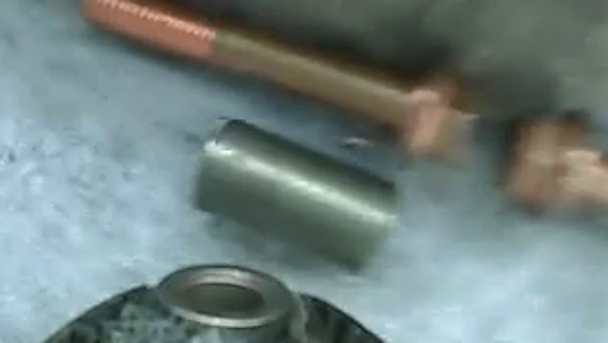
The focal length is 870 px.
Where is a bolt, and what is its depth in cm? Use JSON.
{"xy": [431, 116], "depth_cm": 14.3}
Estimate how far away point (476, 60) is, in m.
0.15
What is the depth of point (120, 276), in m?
0.17
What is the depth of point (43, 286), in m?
0.17
